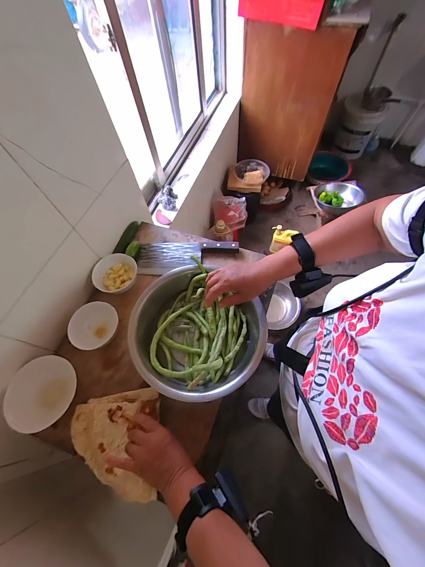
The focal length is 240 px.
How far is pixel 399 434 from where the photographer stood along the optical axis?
20.2 centimetres

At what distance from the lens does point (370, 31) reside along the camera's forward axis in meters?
1.298

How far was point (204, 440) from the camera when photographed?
18.35 inches

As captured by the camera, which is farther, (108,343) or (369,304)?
(108,343)

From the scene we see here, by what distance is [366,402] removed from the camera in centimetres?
24.5

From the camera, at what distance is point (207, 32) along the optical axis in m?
1.263

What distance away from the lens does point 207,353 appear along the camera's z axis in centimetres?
51.0

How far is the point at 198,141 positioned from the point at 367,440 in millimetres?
1299

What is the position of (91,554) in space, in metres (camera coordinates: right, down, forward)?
(-0.229, 0.511, 0.445)

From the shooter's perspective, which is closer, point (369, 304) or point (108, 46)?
point (369, 304)

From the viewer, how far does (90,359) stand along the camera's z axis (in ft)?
1.736

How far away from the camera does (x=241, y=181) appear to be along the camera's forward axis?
1365 mm

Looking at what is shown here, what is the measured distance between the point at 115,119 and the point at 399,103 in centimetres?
177.4

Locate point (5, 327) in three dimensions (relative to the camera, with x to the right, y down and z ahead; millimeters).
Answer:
(-452, 95, 514)

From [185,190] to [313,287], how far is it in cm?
84.5

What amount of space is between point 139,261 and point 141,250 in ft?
0.113

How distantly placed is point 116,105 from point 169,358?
84.4 centimetres

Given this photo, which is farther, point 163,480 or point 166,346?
point 166,346

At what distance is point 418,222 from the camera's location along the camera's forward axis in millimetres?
289

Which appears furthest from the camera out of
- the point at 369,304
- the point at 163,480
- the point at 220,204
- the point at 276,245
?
the point at 276,245

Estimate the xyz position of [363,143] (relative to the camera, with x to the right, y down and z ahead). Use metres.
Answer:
(1.096, -1.012, 1.706)

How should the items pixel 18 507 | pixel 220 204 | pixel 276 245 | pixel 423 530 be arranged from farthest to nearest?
pixel 276 245, pixel 220 204, pixel 18 507, pixel 423 530

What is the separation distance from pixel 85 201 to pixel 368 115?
1809 millimetres
